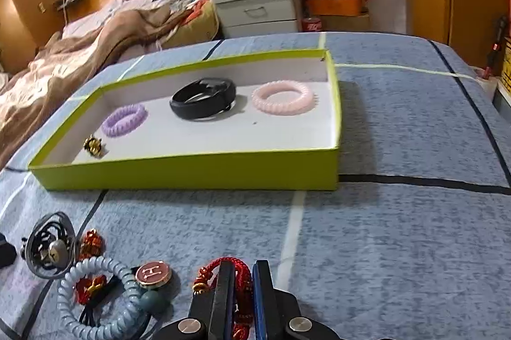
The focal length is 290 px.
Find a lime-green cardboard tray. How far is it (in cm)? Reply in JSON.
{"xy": [282, 168], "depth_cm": 16.0}
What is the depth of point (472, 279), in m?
0.11
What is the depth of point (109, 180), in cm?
20.3
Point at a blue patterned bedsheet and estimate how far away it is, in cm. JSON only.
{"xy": [429, 250], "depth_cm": 12.6}
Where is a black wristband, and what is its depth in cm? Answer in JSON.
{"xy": [218, 91], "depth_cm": 26.0}
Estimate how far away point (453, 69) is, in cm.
22.9
